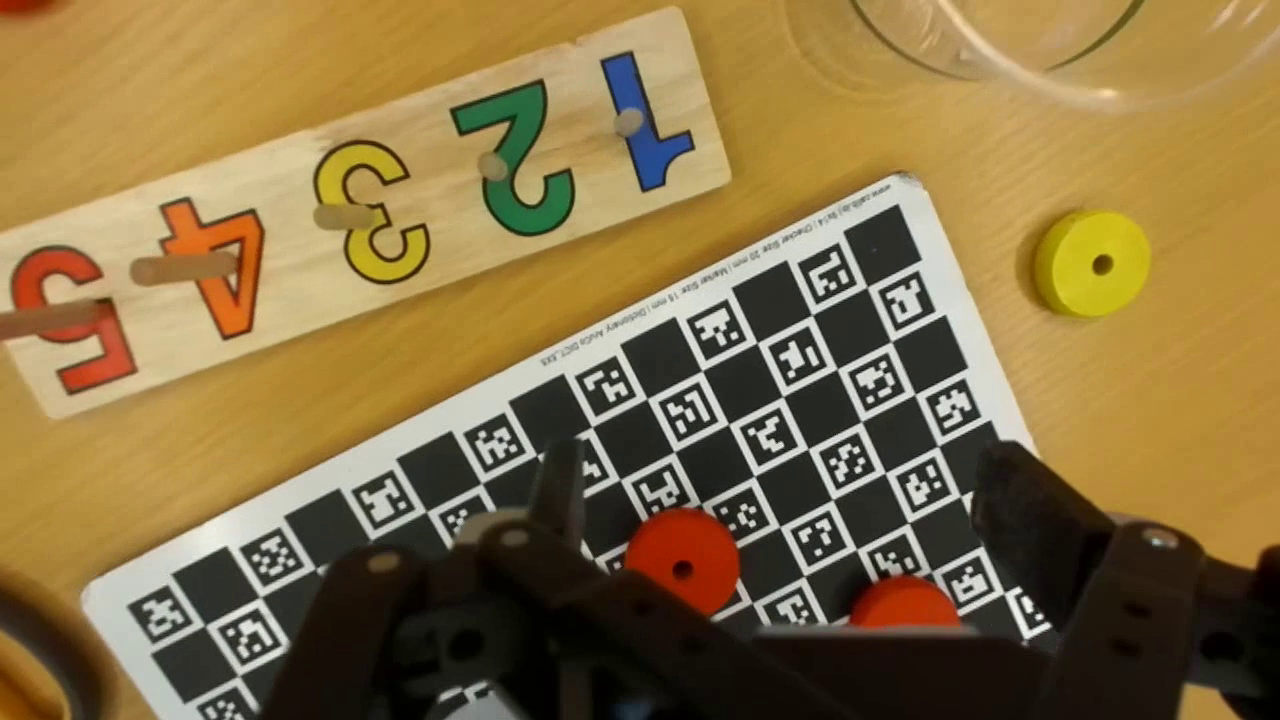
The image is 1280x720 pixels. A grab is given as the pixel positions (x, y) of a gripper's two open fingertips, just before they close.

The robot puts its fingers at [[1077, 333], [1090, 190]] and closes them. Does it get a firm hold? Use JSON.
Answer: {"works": true}

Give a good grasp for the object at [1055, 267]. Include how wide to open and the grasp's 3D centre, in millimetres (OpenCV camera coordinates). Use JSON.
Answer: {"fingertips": [[1067, 345], [1103, 178]], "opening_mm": 57, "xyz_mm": [150, -34, 250]}

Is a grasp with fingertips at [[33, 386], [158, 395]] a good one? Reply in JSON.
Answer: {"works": false, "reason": "misses"}

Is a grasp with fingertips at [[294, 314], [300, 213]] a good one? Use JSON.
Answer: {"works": false, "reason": "misses"}

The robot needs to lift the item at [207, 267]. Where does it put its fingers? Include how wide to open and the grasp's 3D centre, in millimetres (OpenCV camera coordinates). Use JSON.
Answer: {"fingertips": [[188, 209], [199, 314]], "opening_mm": 29, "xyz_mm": [-124, -28, 202]}

